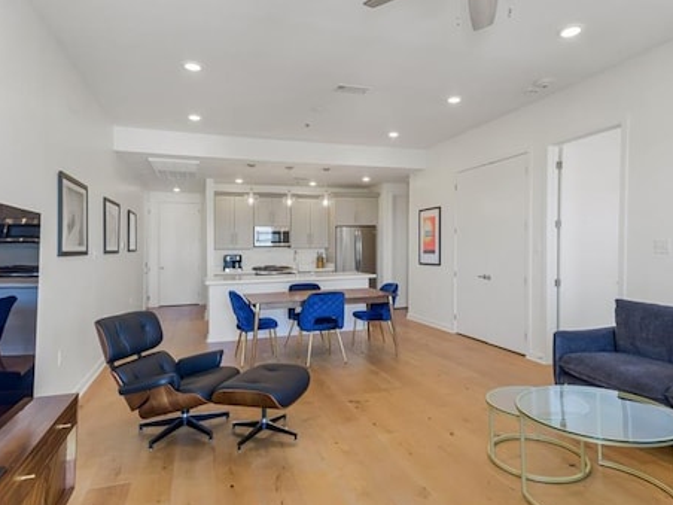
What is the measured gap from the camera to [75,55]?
11.8 feet

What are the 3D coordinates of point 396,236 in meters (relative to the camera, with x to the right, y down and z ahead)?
(1.25, -0.34, 8.74)

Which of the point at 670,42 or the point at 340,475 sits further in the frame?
the point at 670,42

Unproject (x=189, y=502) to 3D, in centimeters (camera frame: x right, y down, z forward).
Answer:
(-73, 126, 227)

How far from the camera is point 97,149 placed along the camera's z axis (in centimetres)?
475

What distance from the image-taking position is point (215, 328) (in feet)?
19.4

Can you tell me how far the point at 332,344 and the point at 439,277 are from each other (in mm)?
2110

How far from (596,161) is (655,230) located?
1.56 m

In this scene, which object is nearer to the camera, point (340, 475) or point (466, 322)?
point (340, 475)

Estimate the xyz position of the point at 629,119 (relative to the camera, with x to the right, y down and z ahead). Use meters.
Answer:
(2.54, -1.15, 3.58)

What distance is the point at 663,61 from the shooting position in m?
3.27

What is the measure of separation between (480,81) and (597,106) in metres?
1.11

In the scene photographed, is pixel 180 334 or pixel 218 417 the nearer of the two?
pixel 218 417

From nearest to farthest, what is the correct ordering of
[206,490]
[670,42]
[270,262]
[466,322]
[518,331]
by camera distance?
[206,490] → [670,42] → [518,331] → [466,322] → [270,262]

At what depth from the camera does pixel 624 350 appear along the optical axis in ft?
10.6

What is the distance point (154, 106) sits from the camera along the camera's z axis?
15.8ft

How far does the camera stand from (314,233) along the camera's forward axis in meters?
9.13

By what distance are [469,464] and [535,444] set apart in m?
0.54

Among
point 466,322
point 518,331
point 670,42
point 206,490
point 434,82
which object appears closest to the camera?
point 206,490

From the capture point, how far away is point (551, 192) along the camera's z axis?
451cm

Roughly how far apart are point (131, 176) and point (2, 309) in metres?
5.99

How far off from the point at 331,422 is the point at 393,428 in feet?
1.53

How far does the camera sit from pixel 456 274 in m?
6.27
